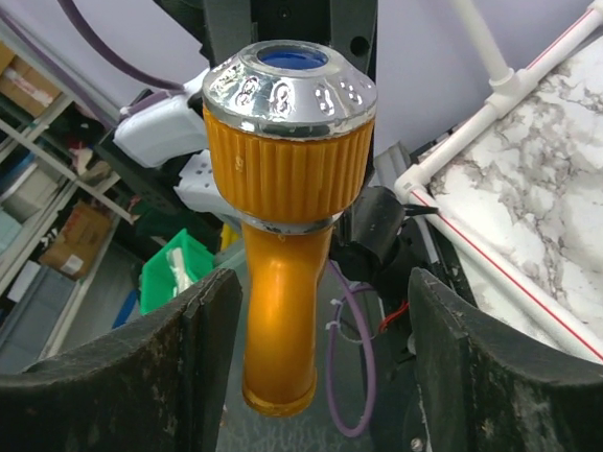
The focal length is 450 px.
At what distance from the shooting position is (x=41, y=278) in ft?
7.23

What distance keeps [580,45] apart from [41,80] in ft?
7.42

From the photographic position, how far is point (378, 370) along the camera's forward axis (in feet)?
1.59

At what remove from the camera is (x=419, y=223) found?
1.841ft

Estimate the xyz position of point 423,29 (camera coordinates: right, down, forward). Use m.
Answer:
(0.173, -0.277, 0.621)

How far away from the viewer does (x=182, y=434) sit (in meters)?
0.10

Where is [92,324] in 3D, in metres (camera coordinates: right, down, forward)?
(-1.093, 0.517, 2.482)

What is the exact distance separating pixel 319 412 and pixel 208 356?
0.43m

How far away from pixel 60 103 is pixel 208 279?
2529 millimetres

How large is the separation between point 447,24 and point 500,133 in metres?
0.17

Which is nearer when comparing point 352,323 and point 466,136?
point 352,323

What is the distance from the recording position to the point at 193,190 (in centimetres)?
53.0

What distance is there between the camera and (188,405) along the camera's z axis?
99 mm

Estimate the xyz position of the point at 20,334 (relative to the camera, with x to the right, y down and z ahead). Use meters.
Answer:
(-1.177, 0.457, 2.004)

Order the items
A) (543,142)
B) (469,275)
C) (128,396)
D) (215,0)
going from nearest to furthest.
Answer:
1. (128,396)
2. (215,0)
3. (469,275)
4. (543,142)

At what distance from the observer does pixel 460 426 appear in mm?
81

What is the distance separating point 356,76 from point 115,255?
2.96m

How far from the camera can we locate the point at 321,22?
0.19m

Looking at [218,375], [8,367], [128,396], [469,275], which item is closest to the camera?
[128,396]

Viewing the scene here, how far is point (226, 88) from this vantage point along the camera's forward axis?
0.311 ft

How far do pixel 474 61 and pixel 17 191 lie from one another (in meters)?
2.38

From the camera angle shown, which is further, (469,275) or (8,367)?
(8,367)

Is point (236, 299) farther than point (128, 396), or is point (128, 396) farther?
point (236, 299)
